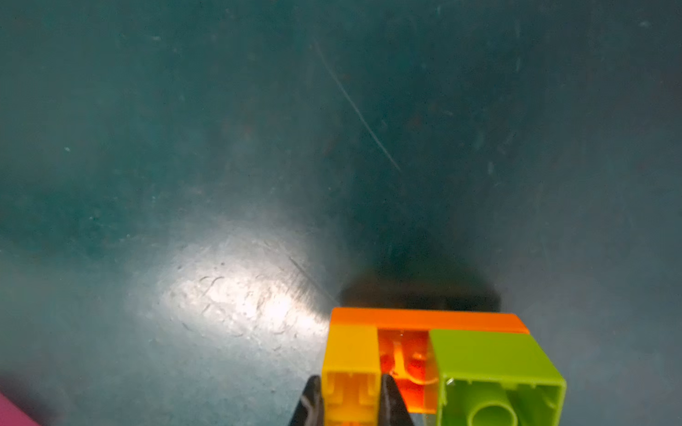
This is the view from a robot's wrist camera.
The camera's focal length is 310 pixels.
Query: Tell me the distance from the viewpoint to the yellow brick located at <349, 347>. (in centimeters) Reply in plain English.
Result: The yellow brick located at <349, 347> is at a depth of 8.5 cm.
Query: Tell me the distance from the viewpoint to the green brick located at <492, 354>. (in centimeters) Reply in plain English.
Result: The green brick located at <492, 354> is at a depth of 8.4 cm.
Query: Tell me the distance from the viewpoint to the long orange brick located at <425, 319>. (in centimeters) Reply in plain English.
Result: The long orange brick located at <425, 319> is at a depth of 9.7 cm.
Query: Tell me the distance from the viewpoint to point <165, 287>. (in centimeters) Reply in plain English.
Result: Point <165, 287> is at a depth of 12.0 cm.
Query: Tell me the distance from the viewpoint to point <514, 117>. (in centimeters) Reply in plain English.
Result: Point <514, 117> is at a depth of 9.8 cm.
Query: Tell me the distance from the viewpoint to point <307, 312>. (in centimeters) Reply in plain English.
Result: Point <307, 312> is at a depth of 11.8 cm.
